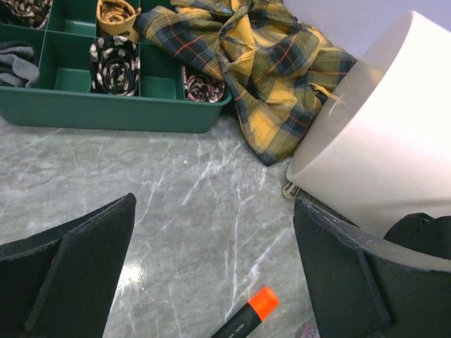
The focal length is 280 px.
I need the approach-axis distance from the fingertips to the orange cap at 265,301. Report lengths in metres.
about 0.011 metres
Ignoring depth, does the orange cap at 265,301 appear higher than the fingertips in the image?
nope
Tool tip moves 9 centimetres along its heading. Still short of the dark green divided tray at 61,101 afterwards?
yep
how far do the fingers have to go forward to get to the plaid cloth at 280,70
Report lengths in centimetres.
about 30.2 centimetres
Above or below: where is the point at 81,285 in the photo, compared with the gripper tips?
below
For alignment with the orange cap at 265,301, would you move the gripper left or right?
right
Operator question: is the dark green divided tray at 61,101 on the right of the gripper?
nope
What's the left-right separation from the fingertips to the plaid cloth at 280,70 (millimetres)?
87 millimetres right
